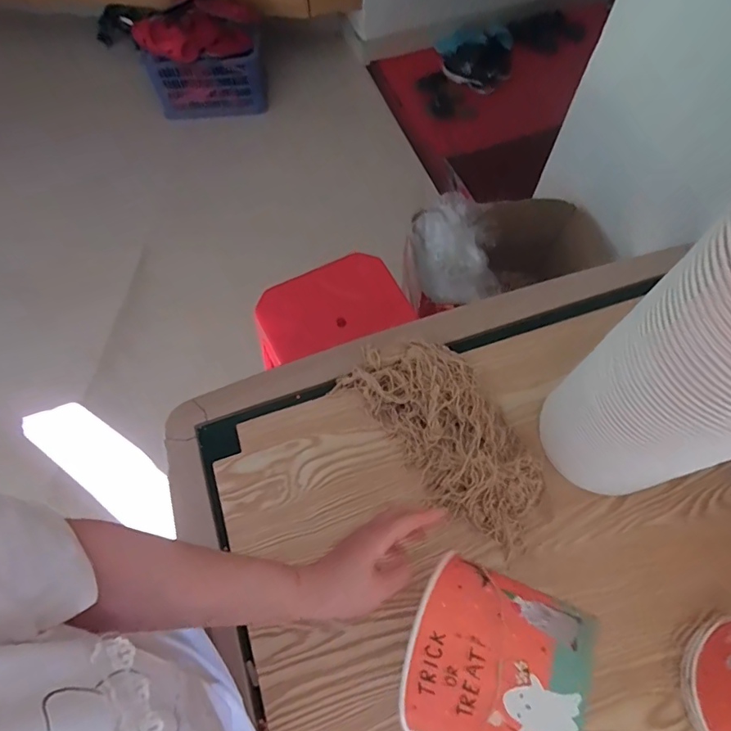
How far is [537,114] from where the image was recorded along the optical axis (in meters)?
2.085

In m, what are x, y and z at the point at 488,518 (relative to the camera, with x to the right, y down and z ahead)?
(0.150, 0.188, 0.581)

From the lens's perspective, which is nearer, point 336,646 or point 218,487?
point 336,646

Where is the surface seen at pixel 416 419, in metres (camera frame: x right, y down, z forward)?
(0.067, 0.072, 0.631)

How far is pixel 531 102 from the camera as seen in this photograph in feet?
6.732

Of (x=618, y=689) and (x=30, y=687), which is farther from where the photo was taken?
(x=618, y=689)

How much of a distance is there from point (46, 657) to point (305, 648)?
0.380m

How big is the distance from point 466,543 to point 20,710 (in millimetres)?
489

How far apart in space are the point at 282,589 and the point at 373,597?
2.94 inches

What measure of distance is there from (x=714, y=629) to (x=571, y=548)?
166 millimetres

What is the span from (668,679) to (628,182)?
3.361 ft

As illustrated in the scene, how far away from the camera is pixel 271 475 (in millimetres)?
635

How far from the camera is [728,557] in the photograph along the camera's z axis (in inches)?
23.18

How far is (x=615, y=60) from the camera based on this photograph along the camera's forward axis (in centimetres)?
94.0

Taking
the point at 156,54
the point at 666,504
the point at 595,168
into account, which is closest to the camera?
the point at 666,504

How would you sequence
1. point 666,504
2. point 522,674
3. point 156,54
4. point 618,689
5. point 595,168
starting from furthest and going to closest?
point 156,54
point 595,168
point 666,504
point 618,689
point 522,674

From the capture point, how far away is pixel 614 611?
56.2cm

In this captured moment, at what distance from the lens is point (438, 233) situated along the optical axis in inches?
40.00

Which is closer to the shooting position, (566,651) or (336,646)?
(566,651)

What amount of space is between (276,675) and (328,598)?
9.91 inches

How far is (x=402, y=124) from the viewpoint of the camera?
2.296 metres

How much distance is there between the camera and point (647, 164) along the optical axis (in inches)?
42.91

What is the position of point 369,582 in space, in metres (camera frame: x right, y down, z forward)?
(0.003, 0.179, 0.389)
